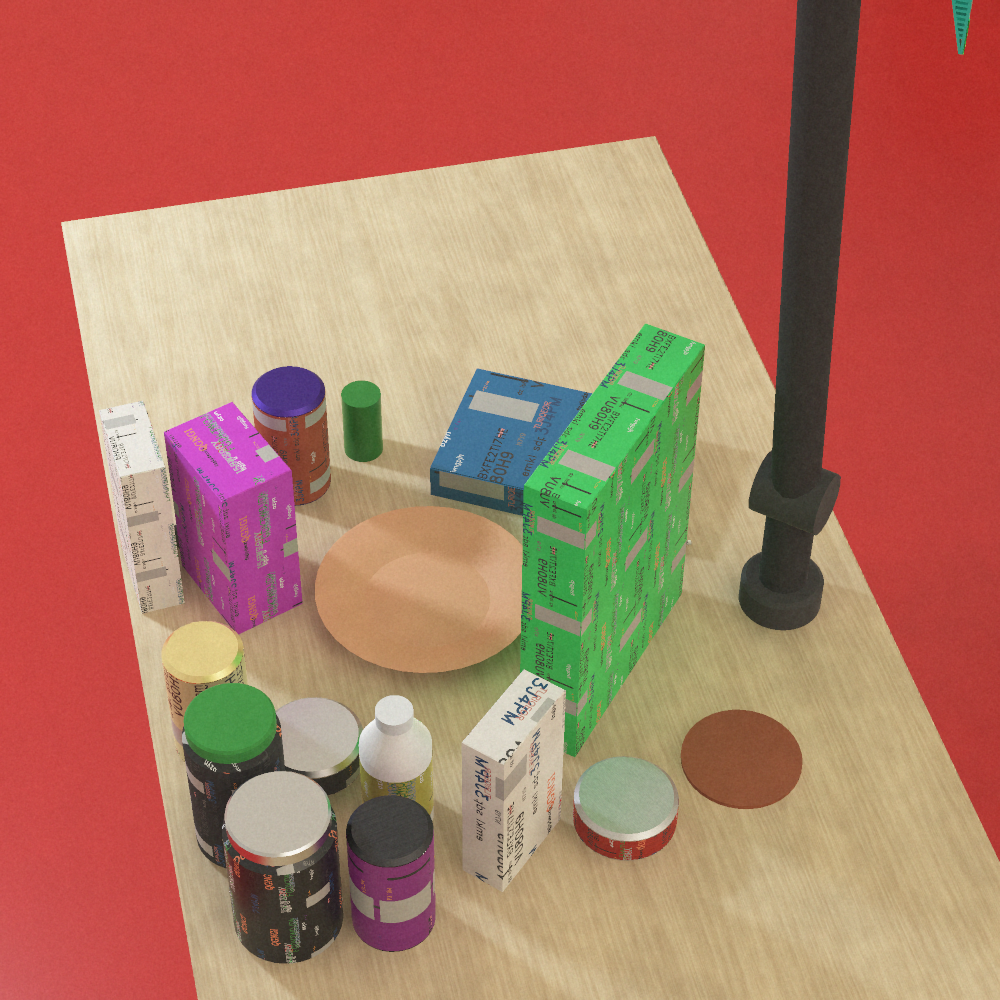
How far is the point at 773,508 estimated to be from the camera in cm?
194.8

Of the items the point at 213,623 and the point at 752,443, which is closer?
the point at 213,623

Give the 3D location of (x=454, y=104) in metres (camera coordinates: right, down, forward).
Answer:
(-0.073, -0.634, 3.714)

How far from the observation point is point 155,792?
2.763m

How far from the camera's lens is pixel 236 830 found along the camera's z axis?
1.713 meters

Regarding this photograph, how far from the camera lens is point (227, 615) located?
2.032 meters

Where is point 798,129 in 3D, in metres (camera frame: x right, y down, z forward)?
(0.208, -0.258, 1.613)

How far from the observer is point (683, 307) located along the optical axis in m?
2.340

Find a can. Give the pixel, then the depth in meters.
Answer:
[295, 426], 2.066 meters

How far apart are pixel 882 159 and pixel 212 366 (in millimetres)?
1659

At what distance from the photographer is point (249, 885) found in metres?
1.728

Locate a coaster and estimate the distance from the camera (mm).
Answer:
(741, 759), 1937 mm

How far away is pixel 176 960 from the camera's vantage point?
2.601 m

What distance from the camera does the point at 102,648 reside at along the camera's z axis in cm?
291.8

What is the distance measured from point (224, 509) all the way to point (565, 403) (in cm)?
40.9

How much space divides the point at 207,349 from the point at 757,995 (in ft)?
2.891

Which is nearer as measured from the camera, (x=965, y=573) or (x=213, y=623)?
(x=213, y=623)

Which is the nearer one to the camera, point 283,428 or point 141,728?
point 283,428

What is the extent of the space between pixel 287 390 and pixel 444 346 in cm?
26.6
